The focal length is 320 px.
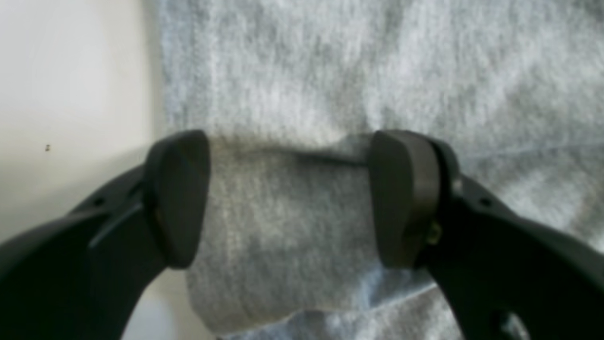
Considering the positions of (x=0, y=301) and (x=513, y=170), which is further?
(x=513, y=170)

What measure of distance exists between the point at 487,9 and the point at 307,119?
0.259ft

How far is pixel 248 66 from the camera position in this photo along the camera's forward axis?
0.401 ft

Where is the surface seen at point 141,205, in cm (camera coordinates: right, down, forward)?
(-3.8, 0.9, 7.6)

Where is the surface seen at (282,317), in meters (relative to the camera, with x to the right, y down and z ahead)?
(-0.007, 0.056, 0.121)

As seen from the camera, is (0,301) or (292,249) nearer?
(0,301)

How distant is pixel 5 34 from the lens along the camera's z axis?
0.422 ft

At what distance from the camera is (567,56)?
0.409 feet

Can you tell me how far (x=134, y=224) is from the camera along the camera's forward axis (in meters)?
0.07

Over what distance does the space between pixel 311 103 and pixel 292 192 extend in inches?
1.37

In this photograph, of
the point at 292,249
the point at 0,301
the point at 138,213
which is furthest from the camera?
the point at 292,249

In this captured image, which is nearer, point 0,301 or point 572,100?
point 0,301

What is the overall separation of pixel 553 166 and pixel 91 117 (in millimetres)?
188

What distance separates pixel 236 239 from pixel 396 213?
0.06 m

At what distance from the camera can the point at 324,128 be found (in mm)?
124

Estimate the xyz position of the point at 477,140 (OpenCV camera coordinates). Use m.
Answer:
(0.068, -0.011, 0.127)

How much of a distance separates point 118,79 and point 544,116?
0.549 feet

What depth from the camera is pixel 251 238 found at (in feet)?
0.40

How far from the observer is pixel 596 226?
127mm

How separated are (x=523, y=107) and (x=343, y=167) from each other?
7.5 centimetres

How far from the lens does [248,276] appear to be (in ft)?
0.39

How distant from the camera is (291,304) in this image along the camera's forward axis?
0.387 ft

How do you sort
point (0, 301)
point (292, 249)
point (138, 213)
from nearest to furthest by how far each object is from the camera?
point (0, 301) < point (138, 213) < point (292, 249)
